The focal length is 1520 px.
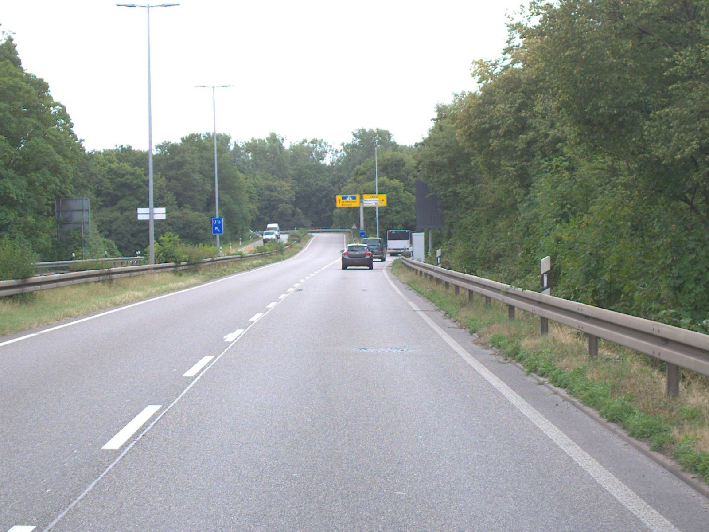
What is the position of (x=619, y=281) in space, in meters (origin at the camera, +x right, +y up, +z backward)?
(6.19, -0.37, -35.60)

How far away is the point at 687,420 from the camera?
11.9 metres

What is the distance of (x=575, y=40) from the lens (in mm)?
27646

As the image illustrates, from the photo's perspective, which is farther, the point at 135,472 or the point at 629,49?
the point at 629,49

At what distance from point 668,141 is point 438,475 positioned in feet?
58.8

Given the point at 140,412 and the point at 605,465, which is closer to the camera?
the point at 605,465

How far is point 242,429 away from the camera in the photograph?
12.6m

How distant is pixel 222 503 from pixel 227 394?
6.33 m

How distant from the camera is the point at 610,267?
35.9m

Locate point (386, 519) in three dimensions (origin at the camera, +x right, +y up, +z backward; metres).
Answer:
(0.18, -1.39, -8.40)

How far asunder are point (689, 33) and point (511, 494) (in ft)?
69.6

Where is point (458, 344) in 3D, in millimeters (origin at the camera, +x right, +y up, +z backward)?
(1554, -1170, -22777)

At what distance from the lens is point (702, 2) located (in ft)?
93.2

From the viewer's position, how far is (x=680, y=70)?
91.9 feet

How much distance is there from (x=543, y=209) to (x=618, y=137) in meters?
24.2

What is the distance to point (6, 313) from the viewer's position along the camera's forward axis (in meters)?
27.1

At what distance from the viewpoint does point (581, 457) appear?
1087cm

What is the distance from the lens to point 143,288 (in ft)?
138

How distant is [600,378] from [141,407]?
4516 mm

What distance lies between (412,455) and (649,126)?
17.9 meters

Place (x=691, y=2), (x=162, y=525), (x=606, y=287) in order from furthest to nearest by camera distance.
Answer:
(x=606, y=287)
(x=691, y=2)
(x=162, y=525)

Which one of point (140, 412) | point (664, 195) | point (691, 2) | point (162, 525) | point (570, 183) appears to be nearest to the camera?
point (162, 525)

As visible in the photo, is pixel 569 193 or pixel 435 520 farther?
pixel 569 193
